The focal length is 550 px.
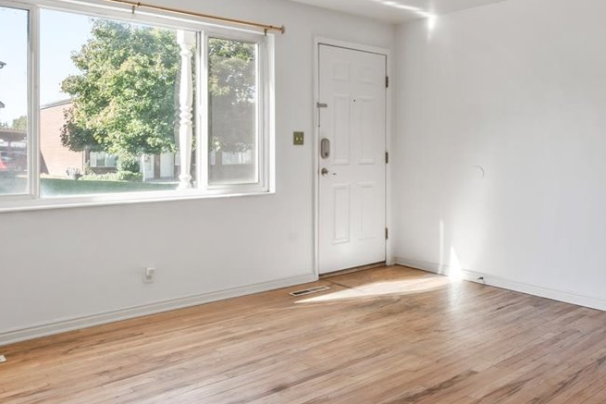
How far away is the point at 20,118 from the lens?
10.5ft

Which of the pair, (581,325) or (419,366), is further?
(581,325)

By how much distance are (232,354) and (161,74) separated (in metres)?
2.01

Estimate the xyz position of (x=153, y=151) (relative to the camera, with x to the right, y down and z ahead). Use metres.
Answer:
(-1.10, -0.37, 3.91)

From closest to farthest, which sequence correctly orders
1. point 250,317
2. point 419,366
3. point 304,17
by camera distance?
point 419,366 → point 250,317 → point 304,17

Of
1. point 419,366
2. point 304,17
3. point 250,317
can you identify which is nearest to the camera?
point 419,366

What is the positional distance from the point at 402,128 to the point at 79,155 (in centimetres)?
324

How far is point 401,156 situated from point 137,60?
289cm

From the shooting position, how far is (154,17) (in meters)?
3.74

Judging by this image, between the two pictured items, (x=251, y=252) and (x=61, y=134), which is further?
(x=251, y=252)

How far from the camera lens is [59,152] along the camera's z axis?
3.41 meters

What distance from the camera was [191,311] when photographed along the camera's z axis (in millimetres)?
4010

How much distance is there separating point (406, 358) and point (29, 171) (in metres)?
2.50

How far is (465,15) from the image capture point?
4974 millimetres

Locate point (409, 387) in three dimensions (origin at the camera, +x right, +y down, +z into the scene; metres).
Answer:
(0.51, 0.90, 2.92)

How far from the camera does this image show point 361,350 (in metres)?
3.39

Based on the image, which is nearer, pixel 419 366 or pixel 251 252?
pixel 419 366

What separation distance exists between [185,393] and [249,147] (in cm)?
224

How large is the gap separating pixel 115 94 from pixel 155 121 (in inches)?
14.5

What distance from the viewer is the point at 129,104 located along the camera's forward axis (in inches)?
147

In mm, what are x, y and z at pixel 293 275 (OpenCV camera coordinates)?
(-96, 609, 4847)

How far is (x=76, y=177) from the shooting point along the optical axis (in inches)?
138

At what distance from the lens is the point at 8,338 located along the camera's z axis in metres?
3.23
